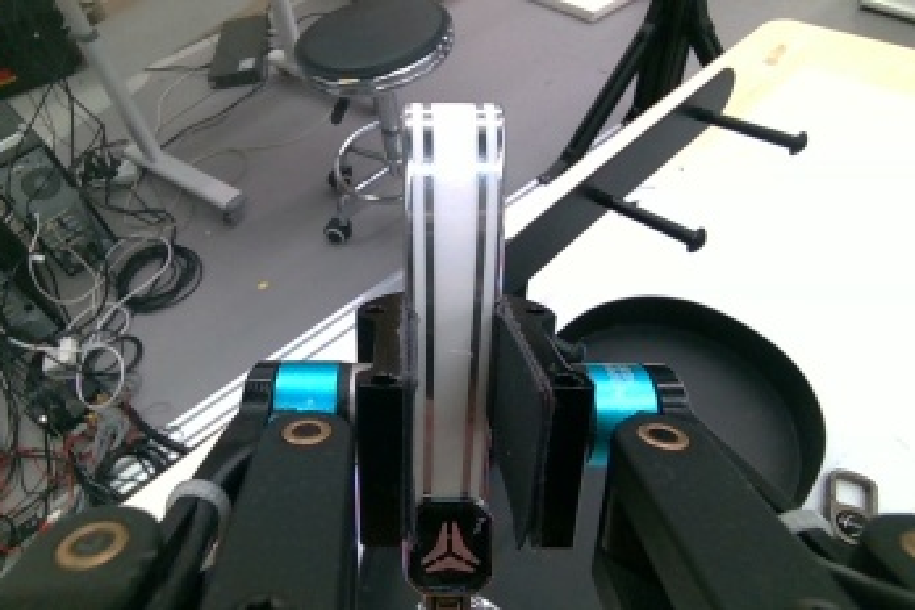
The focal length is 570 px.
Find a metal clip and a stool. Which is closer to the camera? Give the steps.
Metal clip: at (847, 519), depth ≈ 29.1 cm
Stool: at (377, 46), depth ≈ 110.4 cm
Compare the depths: 29.1 < 110.4
Closer: metal clip
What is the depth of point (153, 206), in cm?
163.9
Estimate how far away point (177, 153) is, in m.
1.803
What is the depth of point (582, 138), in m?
1.438
